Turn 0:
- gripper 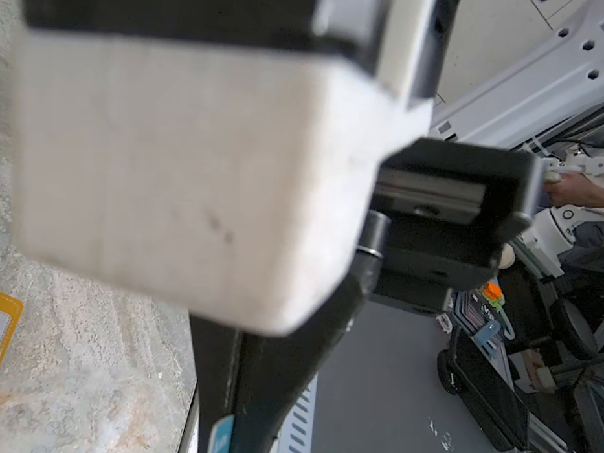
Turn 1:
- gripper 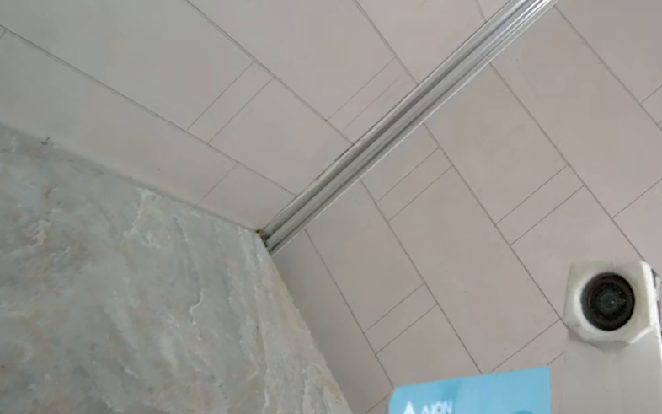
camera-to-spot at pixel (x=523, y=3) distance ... 82.7 centimeters.
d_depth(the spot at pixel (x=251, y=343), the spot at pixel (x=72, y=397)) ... 23.9 centimeters.
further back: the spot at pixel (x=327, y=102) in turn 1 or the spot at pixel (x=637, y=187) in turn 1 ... The spot at pixel (x=327, y=102) in turn 1.
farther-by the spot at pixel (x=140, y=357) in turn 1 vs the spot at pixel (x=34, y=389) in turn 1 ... 10.1 centimeters.
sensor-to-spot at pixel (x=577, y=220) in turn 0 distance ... 132.4 centimeters.
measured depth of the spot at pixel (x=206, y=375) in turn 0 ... 10.9 centimeters.
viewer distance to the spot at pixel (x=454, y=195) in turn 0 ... 11.4 centimeters.
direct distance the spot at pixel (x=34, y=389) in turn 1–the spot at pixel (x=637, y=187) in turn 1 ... 68.4 centimeters.
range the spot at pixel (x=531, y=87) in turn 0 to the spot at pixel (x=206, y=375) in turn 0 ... 34.4 centimeters.
